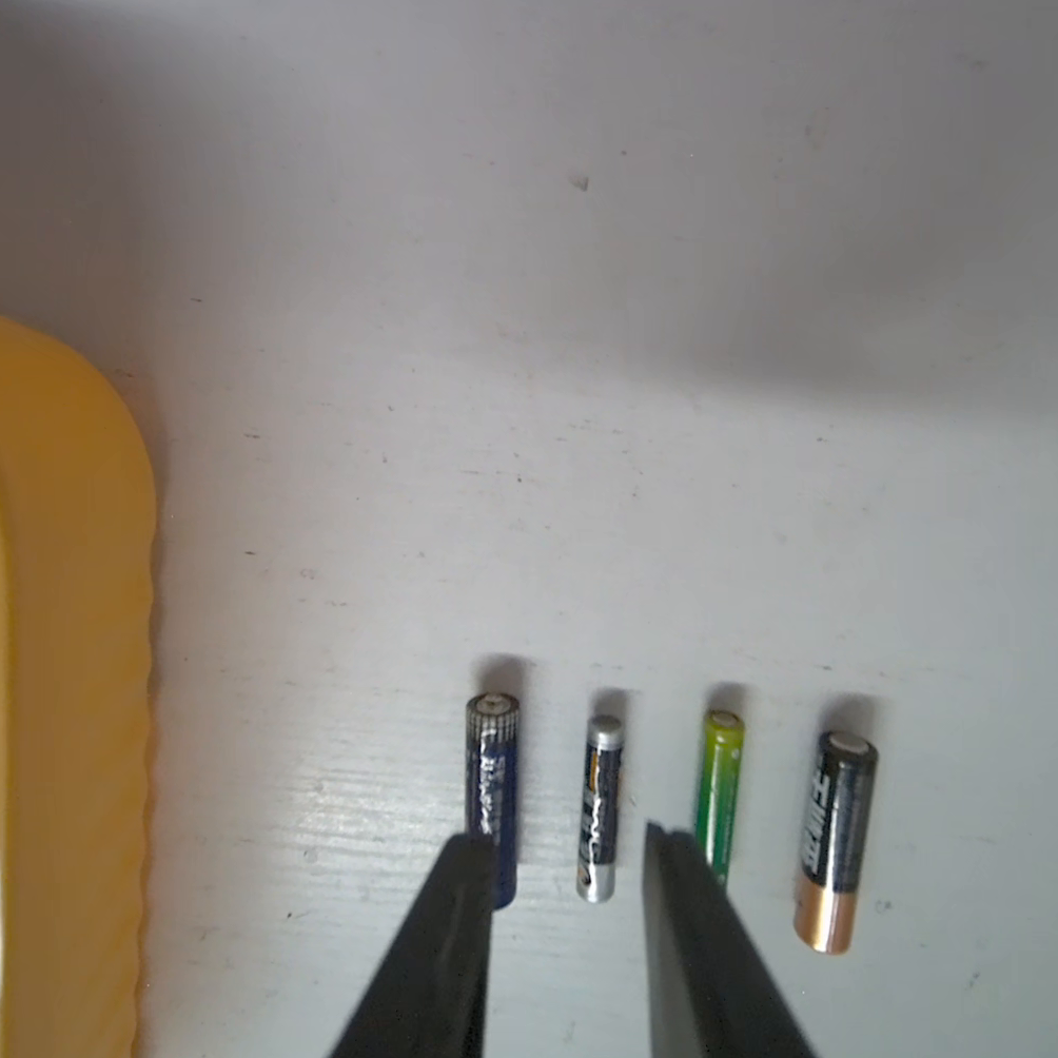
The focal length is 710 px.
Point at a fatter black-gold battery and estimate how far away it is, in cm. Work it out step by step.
Position in the image: (844, 766)
Endpoints: (817, 951), (850, 734)
Apparent size = √((850 − 817)² + (951 − 734)²) = 219 px
True size ≈ 5.2 cm
Distance from the camera = focal length × true size / apparent size = 710 × 5.2 / 219 = 16.9 cm
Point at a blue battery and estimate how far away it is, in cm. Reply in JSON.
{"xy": [492, 709], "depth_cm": 16.9}
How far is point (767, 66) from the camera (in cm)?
16.1
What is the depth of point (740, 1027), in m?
0.062
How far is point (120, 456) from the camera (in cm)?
15.0
